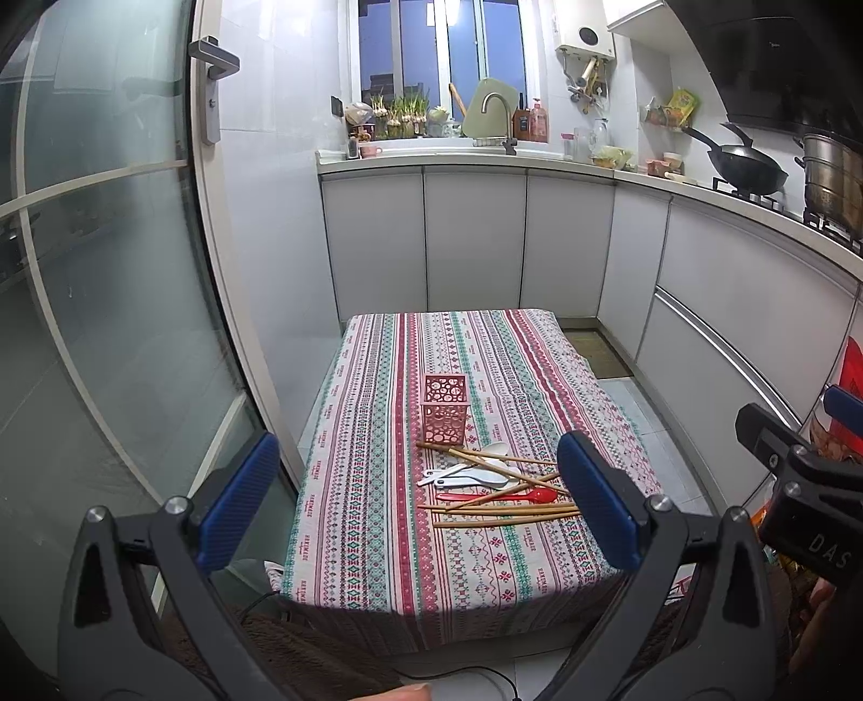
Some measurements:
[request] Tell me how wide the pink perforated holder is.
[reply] Around 6.8 cm across.
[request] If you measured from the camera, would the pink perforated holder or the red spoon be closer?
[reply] The red spoon sits closer.
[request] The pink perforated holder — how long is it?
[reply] About 11.0 cm, I think.
